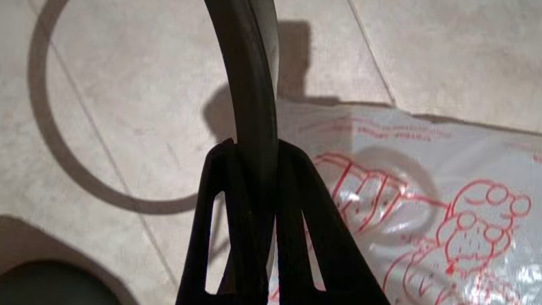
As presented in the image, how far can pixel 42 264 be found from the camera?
0.487 m

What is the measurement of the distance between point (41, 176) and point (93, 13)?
18.6 cm

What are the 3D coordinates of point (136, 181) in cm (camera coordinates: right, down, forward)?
(-14.8, 3.2, 46.9)

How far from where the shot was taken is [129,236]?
48.0cm

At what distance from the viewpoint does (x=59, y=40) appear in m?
0.440

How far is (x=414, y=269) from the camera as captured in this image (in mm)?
379

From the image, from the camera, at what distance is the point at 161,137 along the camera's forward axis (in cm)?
46.2

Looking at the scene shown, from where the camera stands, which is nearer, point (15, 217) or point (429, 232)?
point (429, 232)

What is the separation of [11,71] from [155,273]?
0.269 m

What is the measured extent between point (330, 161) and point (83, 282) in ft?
1.053

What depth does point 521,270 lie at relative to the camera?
381mm

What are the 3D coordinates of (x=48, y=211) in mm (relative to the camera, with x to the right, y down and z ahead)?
(-252, 67, 474)

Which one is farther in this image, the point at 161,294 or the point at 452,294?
the point at 161,294

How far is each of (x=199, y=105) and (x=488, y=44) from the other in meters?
0.288

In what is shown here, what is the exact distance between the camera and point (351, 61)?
0.455 m

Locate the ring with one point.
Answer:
(245, 61)

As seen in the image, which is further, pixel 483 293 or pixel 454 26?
pixel 454 26

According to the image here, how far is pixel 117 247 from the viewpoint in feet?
1.582
